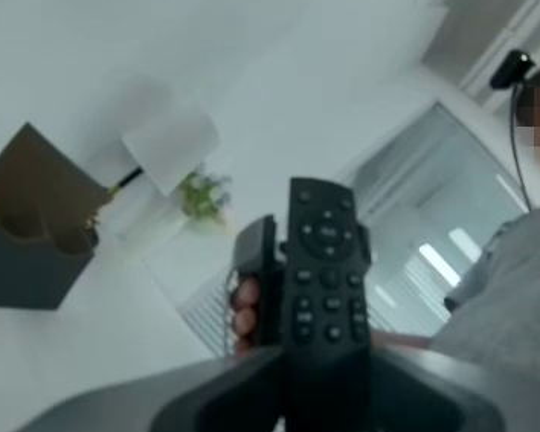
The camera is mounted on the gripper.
[INFO] the spot at pixel 218,345 depth value: 27 inches.
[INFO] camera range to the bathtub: Not visible.
[INFO] farther item, the spot at pixel 453,121 vs the spot at pixel 118,248: The spot at pixel 453,121.
[INFO] remote control pixel: 327,289
